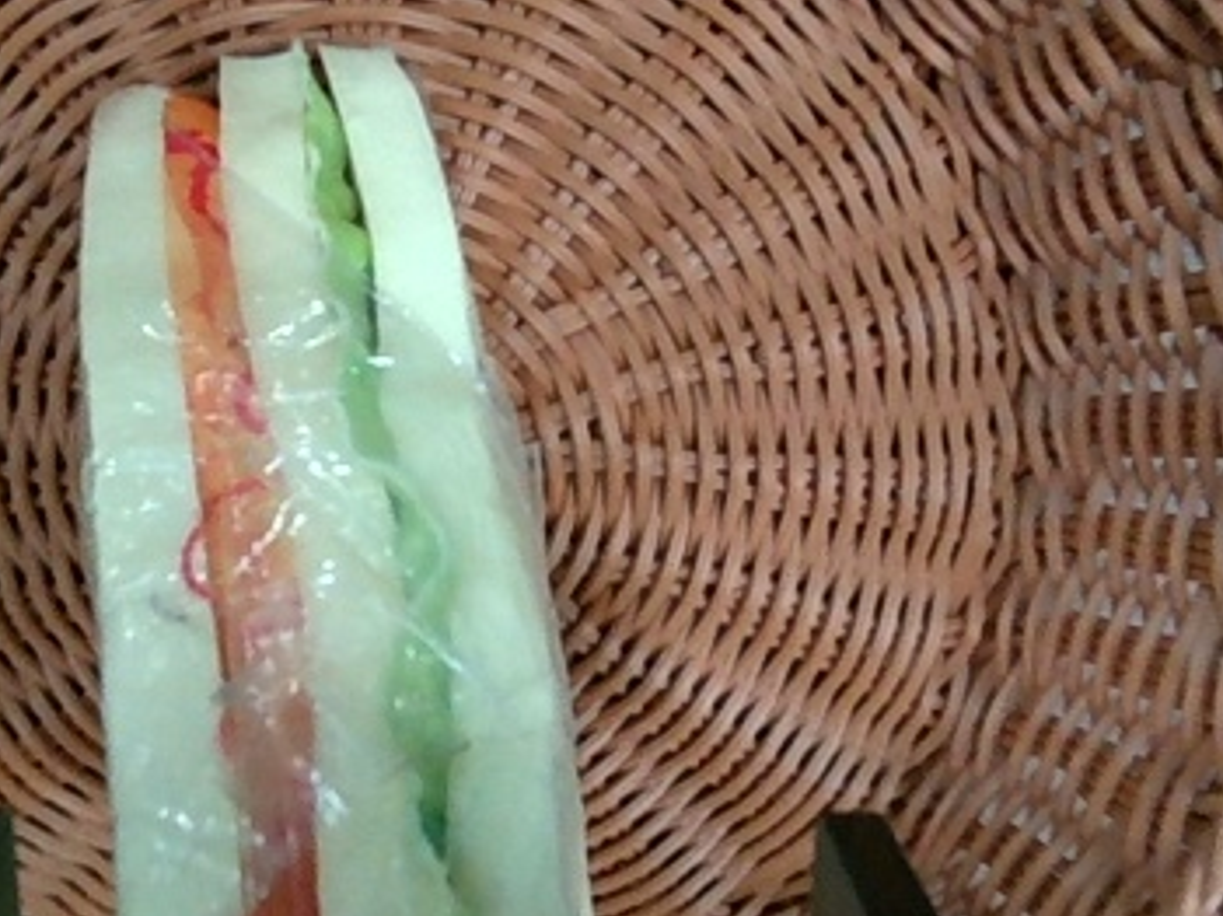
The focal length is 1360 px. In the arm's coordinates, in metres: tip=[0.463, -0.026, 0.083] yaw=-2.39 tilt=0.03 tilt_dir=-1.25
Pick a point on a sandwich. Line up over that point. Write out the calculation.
Sandwich: pixel (326, 707)
Where the gripper would land: (426, 840)
Gap right in the picture ≈ -0.008 m
Gap up in the picture ≈ 0.024 m
Picture right, in the arm's axes = (cos(yaw), sin(yaw)) = (cos(-2.39), sin(-2.39)) = (-0.731, -0.683)
Picture up, in the arm's axes = (-sin(yaw), cos(yaw)) = (0.683, -0.731)
Move = gap right × picture right + gap up × picture up = -0.008 × (-0.731, -0.683) + 0.024 × (0.683, -0.731) = (0.022, -0.012) m
New position = tip + move = (0.463, -0.026) + (0.022, -0.012) = (0.485, -0.038) m
Length of the move = √(0.022² + (-0.012)²) = 0.025 m
Lined up before moving (within 0.02 m)? 0.025 ≥ 0.02, so no
